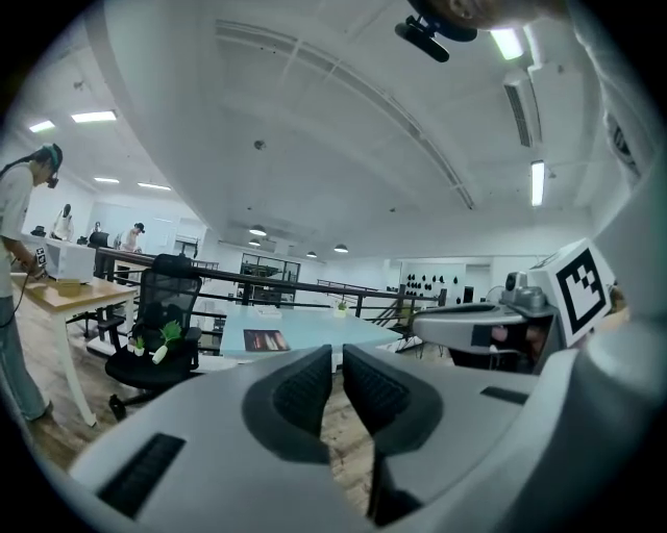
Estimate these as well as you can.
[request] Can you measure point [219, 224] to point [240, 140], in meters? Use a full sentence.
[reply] Going straight from point [219, 224] to point [240, 140] covers 3.37 m.
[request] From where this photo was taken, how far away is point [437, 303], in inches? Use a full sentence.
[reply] The range from the camera to point [437, 303] is 139 in.
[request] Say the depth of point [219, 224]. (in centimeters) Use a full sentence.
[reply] In camera coordinates, point [219, 224] has a depth of 464 cm.
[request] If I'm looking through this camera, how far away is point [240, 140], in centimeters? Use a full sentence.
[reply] In this image, the depth of point [240, 140] is roughly 225 cm.
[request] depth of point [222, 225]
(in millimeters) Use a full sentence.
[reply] The depth of point [222, 225] is 4969 mm.
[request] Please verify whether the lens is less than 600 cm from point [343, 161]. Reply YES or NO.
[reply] YES.
